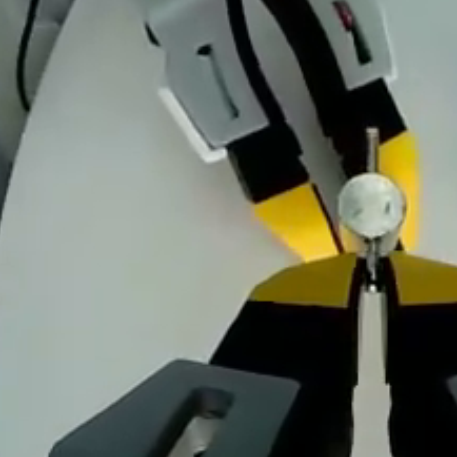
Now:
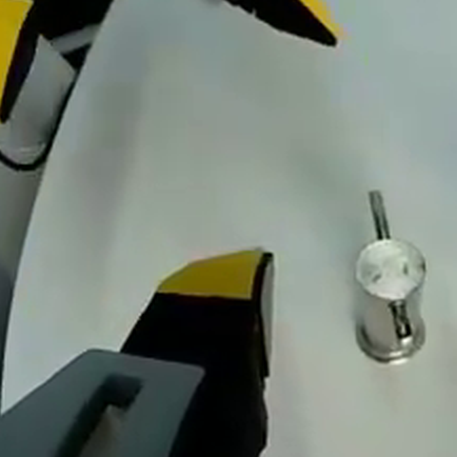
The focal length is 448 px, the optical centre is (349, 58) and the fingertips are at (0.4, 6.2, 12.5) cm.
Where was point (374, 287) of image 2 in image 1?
[353, 222]
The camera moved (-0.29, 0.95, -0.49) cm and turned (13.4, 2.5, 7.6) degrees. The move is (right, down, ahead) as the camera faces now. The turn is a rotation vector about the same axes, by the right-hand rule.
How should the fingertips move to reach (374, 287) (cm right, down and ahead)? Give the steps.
Match in image 1: (353, 222)
Lens distortion: too large to triangulate
Depth by eye ~ 10.5 cm
Right of the camera ~ 0.6 cm
Down from the camera ~ 5.9 cm
From the fingertips = (right, down, depth) - fingertips = (0.6, 5.9, 10.5) - (0.4, 6.2, 12.5) = (0.2, -0.3, -2.0) cm
Between the fingers? yes
